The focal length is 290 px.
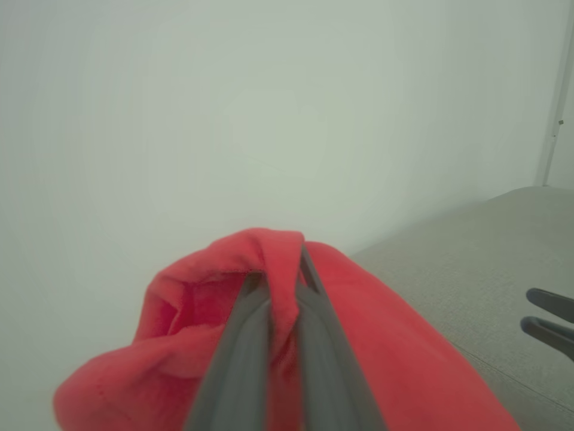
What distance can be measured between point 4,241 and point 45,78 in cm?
24.9

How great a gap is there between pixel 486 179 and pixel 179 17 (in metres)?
1.31

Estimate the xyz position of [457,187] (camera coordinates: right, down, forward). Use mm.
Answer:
(668, -111, 1123)

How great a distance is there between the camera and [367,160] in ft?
2.64

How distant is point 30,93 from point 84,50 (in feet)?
0.32

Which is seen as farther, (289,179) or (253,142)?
(289,179)

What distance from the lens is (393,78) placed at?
76.7 cm

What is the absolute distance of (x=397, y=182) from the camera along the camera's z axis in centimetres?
90.1

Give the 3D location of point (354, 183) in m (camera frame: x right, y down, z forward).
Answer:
(0.190, -0.088, 0.805)

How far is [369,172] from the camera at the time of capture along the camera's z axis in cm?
82.1

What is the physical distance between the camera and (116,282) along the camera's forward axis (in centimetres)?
53.1

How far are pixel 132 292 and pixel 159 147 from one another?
0.28 meters

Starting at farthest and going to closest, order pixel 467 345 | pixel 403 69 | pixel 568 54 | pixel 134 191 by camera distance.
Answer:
pixel 568 54, pixel 403 69, pixel 134 191, pixel 467 345

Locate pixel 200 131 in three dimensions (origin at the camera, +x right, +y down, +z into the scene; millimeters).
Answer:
(-158, -156, 546)

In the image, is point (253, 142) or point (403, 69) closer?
point (253, 142)

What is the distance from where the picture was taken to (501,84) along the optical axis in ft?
3.54

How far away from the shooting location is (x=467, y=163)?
1108mm

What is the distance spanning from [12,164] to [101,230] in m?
0.15

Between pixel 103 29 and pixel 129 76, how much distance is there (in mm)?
70

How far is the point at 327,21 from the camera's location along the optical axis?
0.62 meters

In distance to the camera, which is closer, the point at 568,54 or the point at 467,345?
the point at 467,345

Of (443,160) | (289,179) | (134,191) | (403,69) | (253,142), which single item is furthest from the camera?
(443,160)

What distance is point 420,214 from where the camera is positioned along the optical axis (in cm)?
102.7
